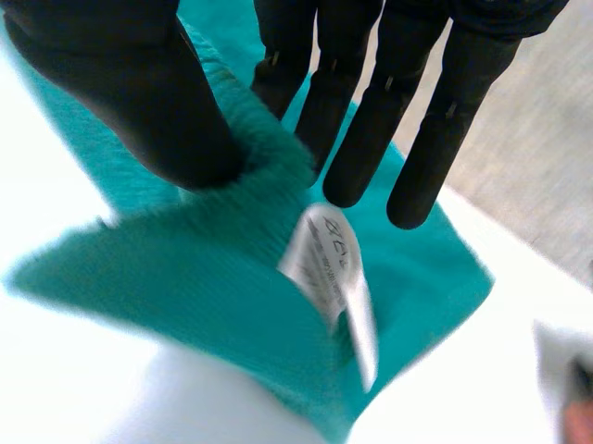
- estimated 3D distance, point x=548, y=259 to point x=414, y=126 (inches): 9.9
- estimated depth of point x=507, y=80 (inches): 17.8
- point x=436, y=58 minus point x=582, y=144 depth (inches): 2.7
- point x=436, y=58 to point x=506, y=140 straight line (inches): 5.7
- point x=582, y=144 → point x=507, y=80 length (inches): 4.6
- camera range to point x=547, y=174 (inches): 17.8
- point x=548, y=259 camera depth (inches): 18.4
